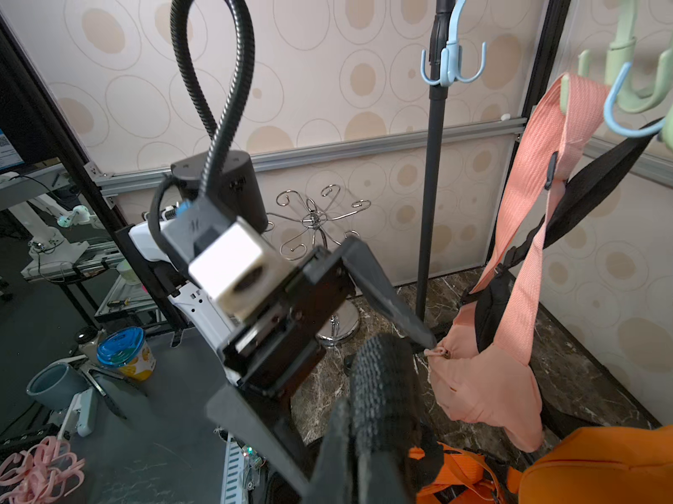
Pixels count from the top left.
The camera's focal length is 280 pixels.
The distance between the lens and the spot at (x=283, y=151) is 647 mm.
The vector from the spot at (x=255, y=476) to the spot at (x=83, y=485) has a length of 334 mm.
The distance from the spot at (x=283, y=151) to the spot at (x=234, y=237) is 561 mm.
